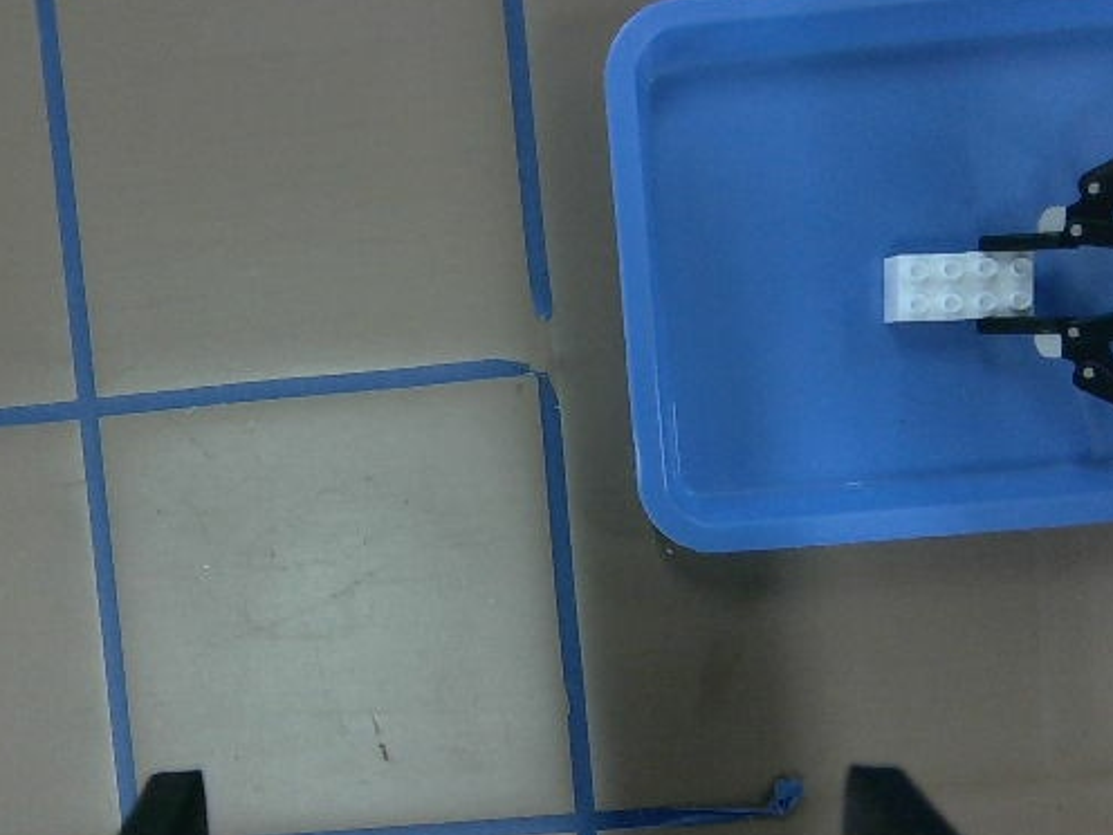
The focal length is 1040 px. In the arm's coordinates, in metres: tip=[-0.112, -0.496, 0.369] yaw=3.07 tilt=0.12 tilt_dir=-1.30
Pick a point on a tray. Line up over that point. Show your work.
Tray: pixel (849, 515)
Where the gripper would land: (511, 517)
Error right in the image ≈ 0.161 m
Error up in the image ≈ 0.003 m
Image right, in the arm's axes = (cos(yaw), sin(yaw)) = (cos(3.07), sin(3.07)) = (-0.997, 0.072)
Image up, in the arm's axes = (-sin(yaw), cos(yaw)) = (-0.072, -0.997)
Move = error right × image right + error up × image up = 0.161 × (-0.997, 0.072) + 0.003 × (-0.072, -0.997) = (-0.161, 0.009) m
New position = tip + move = (-0.112, -0.496) + (-0.161, 0.009) = (-0.273, -0.487) m
Length of the move = √((-0.161)² + 0.009²) = 0.161 m
Lined up before the move (within 0.02 m)? 0.161 ≥ 0.02, so no
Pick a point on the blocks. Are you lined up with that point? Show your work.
Blocks: pixel (957, 283)
Where the gripper would land: (511, 517)
Error right in the image ≈ 0.215 m
Error up in the image ≈ 0.113 m
Image right, in the arm's axes = (cos(yaw), sin(yaw)) = (cos(3.07), sin(3.07)) = (-0.997, 0.072)
Image up, in the arm's axes = (-sin(yaw), cos(yaw)) = (-0.072, -0.997)
Move = error right × image right + error up × image up = 0.215 × (-0.997, 0.072) + 0.113 × (-0.072, -0.997) = (-0.222, -0.097) m
New position = tip + move = (-0.112, -0.496) + (-0.222, -0.097) = (-0.334, -0.593) m
Length of the move = √((-0.222)² + (-0.097)²) = 0.242 m
Lined up (within 0.02 m)? 0.242 ≥ 0.02, so no
